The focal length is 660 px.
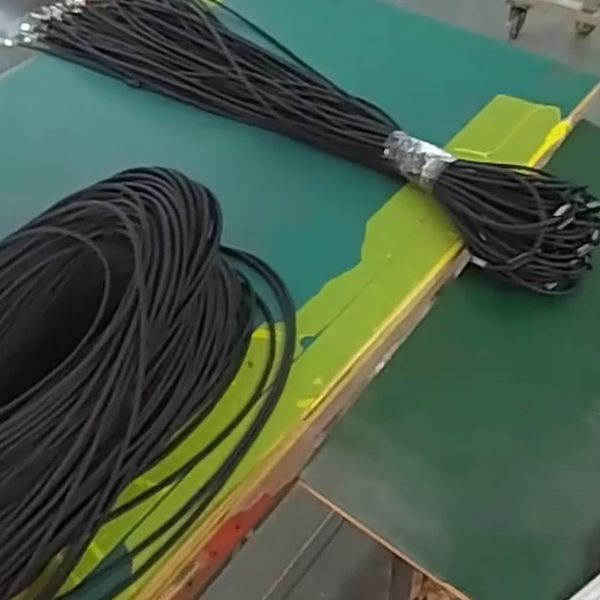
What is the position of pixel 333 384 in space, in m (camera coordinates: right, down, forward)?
(0.027, 0.065, 0.516)

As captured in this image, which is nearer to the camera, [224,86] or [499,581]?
[499,581]

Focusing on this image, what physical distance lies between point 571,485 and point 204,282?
0.31 metres

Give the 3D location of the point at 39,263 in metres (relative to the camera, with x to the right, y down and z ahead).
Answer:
(-0.197, -0.028, 0.506)

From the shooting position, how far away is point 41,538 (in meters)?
0.42

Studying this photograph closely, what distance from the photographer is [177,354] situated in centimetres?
46.8

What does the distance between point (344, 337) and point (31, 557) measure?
272mm

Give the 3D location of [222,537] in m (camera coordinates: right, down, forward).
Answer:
(-0.091, 0.282, 0.794)

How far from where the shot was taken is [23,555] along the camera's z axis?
42.3cm

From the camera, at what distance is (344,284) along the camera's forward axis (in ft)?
1.89

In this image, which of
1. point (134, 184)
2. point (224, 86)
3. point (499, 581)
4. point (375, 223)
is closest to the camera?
point (499, 581)

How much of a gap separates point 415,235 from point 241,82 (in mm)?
277

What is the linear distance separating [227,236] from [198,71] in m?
0.20

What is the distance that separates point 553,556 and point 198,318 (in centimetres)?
29.8

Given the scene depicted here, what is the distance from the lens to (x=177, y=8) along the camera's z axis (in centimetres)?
84.7

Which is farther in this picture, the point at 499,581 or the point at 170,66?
the point at 170,66

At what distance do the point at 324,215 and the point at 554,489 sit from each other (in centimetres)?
35.3

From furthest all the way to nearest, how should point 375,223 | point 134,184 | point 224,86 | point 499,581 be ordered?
point 224,86 → point 375,223 → point 134,184 → point 499,581

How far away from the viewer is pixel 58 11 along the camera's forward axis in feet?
2.87

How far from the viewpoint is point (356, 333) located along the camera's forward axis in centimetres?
54.2

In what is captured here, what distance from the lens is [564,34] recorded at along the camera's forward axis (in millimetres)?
2095

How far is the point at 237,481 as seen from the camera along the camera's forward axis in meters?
0.48
